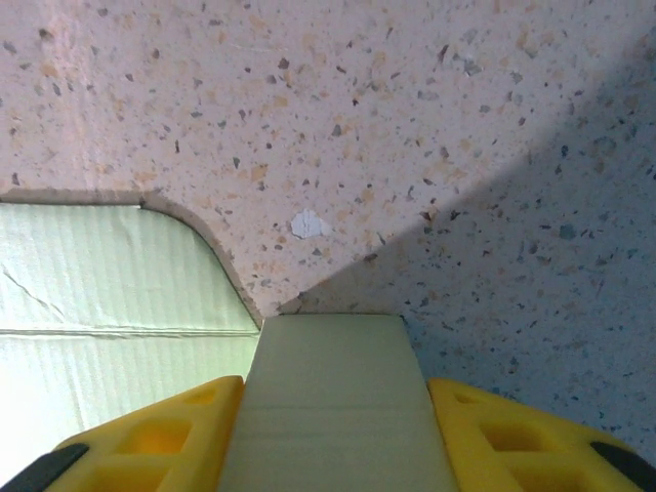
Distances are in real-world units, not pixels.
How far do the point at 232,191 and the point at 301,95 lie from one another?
30mm

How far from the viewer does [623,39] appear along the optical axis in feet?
0.304

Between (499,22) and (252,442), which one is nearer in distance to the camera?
(252,442)

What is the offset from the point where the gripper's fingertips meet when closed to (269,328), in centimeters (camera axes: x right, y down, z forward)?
(-1.8, -1.3, 1.7)

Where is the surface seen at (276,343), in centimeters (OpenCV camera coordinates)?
(-1.3, 2.4, 10.1)

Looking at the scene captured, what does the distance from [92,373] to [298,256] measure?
7.7 cm

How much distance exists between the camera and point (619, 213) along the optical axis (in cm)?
10.7

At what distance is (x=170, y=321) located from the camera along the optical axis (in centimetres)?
11.8

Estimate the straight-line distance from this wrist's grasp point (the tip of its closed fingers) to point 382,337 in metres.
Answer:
0.020

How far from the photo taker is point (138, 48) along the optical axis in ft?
0.306

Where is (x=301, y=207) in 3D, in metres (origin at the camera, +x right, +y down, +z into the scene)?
(-0.007, -0.011, 0.107)

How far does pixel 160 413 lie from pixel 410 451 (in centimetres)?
4.5

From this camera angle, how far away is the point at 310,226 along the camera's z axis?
4.27 inches

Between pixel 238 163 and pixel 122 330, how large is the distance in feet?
0.205

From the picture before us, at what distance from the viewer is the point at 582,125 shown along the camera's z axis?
0.099 meters

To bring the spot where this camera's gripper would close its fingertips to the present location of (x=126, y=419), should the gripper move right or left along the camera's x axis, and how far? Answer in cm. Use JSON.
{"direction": "left", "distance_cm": 3.7}

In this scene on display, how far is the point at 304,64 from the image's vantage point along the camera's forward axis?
0.310 ft

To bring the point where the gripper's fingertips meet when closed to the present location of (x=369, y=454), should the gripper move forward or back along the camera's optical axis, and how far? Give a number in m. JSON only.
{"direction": "back", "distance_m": 0.026}

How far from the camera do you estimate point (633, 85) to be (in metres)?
0.096

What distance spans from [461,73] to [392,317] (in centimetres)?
6.6

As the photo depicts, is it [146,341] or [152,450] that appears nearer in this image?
[152,450]

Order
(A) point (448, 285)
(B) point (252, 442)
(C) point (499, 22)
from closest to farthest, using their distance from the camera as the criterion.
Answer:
(B) point (252, 442) → (C) point (499, 22) → (A) point (448, 285)

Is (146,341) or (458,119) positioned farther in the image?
(146,341)

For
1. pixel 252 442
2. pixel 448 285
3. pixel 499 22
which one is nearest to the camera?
pixel 252 442

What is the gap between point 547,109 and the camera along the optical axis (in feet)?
0.322

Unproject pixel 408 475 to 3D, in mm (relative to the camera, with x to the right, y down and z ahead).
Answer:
(13, 36, 63)

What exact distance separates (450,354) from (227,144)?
0.291ft
